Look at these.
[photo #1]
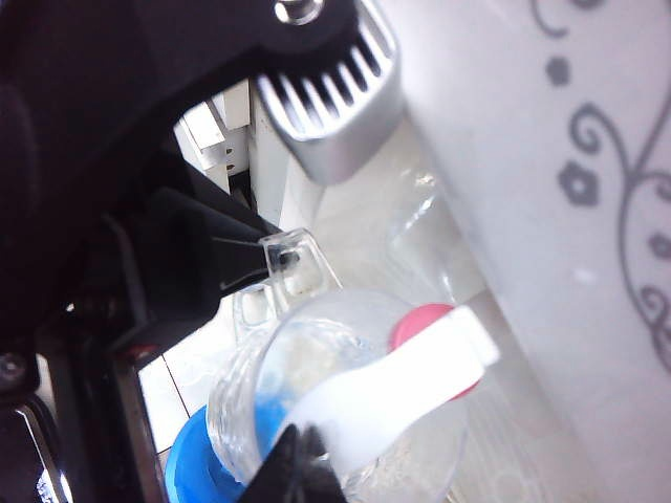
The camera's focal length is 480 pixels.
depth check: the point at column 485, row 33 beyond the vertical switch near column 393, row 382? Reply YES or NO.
NO
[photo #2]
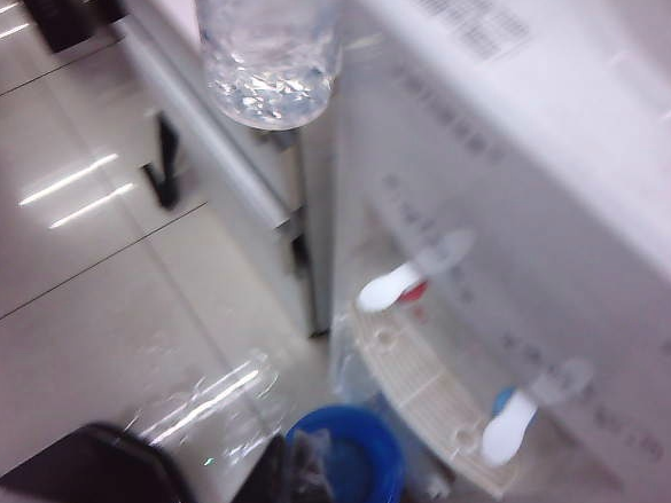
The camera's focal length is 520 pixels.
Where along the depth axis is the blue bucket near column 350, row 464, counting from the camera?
About 37.5 in
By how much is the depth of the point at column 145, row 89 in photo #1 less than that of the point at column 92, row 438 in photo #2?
34.2 in
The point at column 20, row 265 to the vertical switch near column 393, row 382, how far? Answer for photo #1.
About 2.8 in
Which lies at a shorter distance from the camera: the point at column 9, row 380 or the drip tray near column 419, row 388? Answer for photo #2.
The drip tray near column 419, row 388
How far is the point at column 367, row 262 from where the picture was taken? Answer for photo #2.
About 18.6 in
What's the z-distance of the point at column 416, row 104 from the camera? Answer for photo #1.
About 3.2 in
